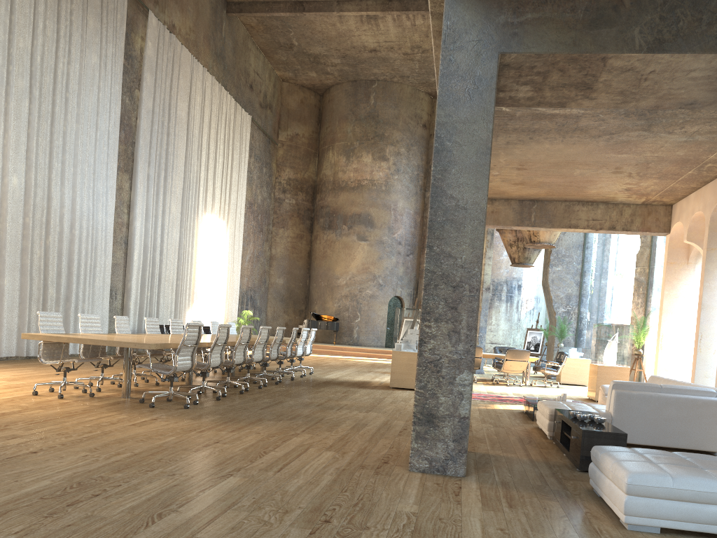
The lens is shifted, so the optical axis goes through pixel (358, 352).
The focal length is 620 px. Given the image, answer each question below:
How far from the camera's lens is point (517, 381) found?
14.6 m

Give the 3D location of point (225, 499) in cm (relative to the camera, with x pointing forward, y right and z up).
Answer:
(374, -81, -90)

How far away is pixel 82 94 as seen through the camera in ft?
42.6

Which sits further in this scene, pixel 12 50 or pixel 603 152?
pixel 12 50

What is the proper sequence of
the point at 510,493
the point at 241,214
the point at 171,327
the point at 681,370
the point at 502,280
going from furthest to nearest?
the point at 502,280 → the point at 241,214 → the point at 681,370 → the point at 171,327 → the point at 510,493

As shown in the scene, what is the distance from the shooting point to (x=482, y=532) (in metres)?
3.48

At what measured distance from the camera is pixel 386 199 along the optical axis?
85.8 ft

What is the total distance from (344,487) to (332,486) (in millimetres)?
84

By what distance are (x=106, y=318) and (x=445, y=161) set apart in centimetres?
1195

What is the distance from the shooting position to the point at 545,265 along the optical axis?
19103 millimetres

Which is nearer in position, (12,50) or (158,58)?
(12,50)

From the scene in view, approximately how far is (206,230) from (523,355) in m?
11.1

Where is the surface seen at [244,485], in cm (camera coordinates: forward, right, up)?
(409, -76, -89)

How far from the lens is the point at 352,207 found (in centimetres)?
2622

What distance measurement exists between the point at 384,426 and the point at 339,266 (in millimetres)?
19979

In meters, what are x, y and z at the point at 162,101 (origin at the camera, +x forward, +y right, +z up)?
(16.46, -5.25, 6.71)

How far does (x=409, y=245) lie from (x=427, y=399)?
2268 centimetres

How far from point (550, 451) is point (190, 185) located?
50.1ft

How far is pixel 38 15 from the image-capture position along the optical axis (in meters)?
11.6

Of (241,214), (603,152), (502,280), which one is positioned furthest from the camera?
(502,280)

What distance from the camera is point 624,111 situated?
7185mm

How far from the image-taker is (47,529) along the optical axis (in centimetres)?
302

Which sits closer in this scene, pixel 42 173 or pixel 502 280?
pixel 42 173
